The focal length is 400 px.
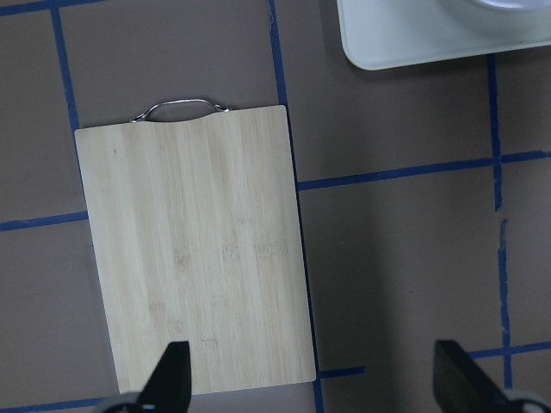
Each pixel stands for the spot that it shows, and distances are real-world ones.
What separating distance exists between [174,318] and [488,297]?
1.255 ft

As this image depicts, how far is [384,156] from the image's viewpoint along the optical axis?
18.31 inches

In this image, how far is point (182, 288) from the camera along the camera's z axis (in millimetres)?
480

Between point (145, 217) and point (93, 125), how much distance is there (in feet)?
0.40

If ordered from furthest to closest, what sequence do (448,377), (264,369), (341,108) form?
(264,369) > (341,108) > (448,377)

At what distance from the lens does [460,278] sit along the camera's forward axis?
0.48 meters

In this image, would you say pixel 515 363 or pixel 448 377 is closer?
pixel 448 377

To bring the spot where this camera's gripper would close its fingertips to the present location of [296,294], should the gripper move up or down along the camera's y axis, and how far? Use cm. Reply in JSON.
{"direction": "down", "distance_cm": 4.7}

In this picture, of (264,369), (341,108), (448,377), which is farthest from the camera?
(264,369)

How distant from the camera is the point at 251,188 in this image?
0.47 m

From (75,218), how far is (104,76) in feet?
0.56

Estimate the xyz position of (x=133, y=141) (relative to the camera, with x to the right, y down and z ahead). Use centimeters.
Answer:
(-16.7, -7.7, 46.0)

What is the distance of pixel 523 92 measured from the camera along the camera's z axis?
0.45 m

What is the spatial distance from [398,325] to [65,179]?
43.7 cm

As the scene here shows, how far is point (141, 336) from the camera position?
0.49 meters

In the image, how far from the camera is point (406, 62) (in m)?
0.45

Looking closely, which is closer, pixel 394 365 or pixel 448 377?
pixel 448 377

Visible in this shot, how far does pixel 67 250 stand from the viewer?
482mm

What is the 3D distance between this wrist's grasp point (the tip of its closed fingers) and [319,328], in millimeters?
347

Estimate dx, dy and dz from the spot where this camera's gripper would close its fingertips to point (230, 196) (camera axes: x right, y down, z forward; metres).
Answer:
(-0.068, -0.071, 0.307)

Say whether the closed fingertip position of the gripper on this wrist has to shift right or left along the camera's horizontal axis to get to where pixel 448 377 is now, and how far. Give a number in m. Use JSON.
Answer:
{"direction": "right", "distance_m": 0.044}

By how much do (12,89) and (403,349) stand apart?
55.9cm

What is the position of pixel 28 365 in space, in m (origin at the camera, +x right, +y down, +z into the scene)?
(-0.314, 0.198, 0.501)

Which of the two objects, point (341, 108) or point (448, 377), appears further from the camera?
point (341, 108)

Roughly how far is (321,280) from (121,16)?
382mm

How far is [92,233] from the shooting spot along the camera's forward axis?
0.47 metres

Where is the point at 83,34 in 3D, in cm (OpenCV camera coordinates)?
(-22.0, -19.6, 45.0)
